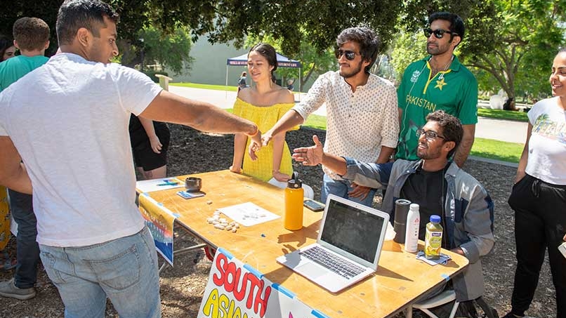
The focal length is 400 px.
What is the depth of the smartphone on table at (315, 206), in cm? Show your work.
Edges: (303, 201), (324, 210)
True size ≈ 15.6 cm
Size in the image = √((324 - 303)² + (210 - 201)²) = 23 px
Distance = focal length · true size / size in the image = 400 · 15.6 / 23 = 271.3 cm
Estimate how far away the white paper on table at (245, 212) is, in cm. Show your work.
Edges: (218, 209), (279, 217)
True size ≈ 40.1 cm
Size in the image = √((279 - 218)² + (217 - 209)²) = 62 px
Distance = focal length · true size / size in the image = 400 · 40.1 / 62 = 258.7 cm
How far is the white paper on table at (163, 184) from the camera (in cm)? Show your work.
Edges: (136, 187), (184, 182)
True size ≈ 38.2 cm
Size in the image = √((184 - 136)² + (187 - 182)²) = 48 px
Distance = focal length · true size / size in the image = 400 · 38.2 / 48 = 318.3 cm
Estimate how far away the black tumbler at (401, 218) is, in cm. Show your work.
Edges: (403, 199), (396, 242)
True size ≈ 24.1 cm
Size in the image = √((403 - 396)² + (242 - 199)²) = 44 px
Distance = focal length · true size / size in the image = 400 · 24.1 / 44 = 219.1 cm
